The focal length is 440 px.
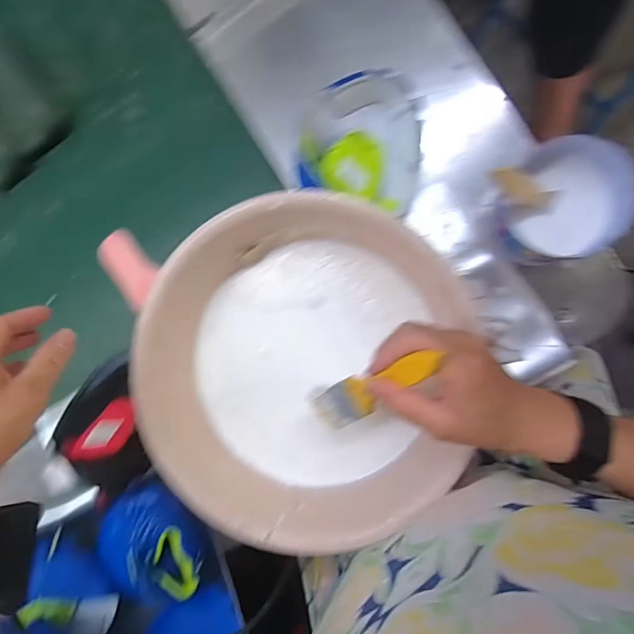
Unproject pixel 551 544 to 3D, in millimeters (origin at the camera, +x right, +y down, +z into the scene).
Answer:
(132, 129, 250)

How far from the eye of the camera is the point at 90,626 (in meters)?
0.487

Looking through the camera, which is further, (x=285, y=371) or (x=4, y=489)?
(x=4, y=489)

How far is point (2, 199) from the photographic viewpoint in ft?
1.938

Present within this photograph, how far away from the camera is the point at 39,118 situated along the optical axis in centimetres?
56.6

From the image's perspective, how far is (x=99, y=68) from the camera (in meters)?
0.568

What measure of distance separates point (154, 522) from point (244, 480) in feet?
0.377

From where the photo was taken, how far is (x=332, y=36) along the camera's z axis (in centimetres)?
52.5

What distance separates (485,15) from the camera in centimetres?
110.1

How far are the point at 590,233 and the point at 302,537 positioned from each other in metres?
0.377

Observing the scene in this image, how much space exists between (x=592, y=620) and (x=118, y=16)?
74.6cm

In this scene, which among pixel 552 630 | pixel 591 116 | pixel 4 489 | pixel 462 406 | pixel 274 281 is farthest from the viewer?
pixel 591 116

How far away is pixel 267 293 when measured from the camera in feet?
1.508

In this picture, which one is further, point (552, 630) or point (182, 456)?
point (182, 456)

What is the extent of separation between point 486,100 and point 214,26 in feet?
1.085

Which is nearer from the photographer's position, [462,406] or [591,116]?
[462,406]

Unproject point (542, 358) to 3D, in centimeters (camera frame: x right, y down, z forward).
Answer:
(23.3, 4.2, 45.6)

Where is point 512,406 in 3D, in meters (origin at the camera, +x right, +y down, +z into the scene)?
(0.137, 0.062, 0.307)

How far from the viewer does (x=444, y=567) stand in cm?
27.3

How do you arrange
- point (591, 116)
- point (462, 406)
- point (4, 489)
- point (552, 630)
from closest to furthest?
point (552, 630) < point (462, 406) < point (4, 489) < point (591, 116)

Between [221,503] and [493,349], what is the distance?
31.4 cm

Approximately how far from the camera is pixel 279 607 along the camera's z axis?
518 millimetres

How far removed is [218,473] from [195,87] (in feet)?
1.602
